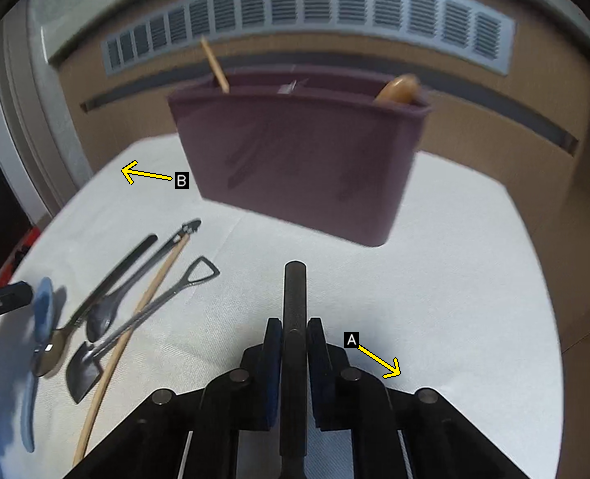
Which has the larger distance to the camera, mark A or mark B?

Mark B.

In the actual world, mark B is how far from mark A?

39.8 cm.

